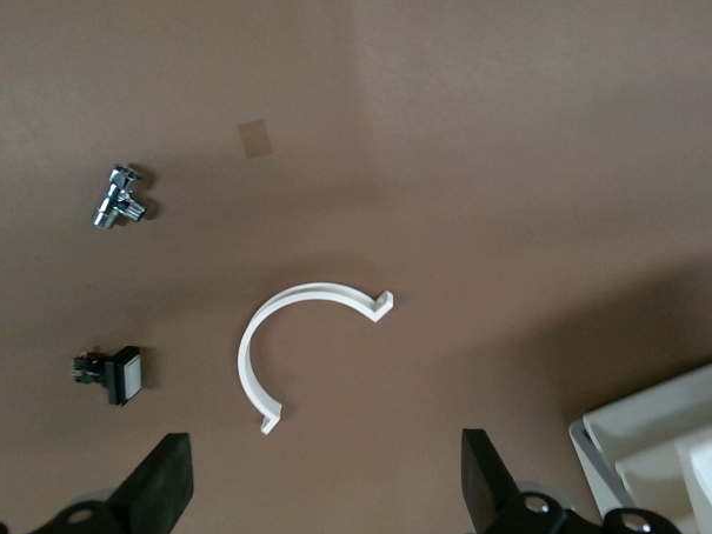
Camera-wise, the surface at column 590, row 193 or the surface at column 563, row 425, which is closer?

The surface at column 590, row 193

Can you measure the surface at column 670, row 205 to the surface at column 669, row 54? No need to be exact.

136 mm

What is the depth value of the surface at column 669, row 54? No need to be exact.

391 mm

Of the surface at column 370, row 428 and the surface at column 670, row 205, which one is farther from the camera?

The surface at column 370, row 428

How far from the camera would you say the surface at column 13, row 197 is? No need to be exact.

406 mm

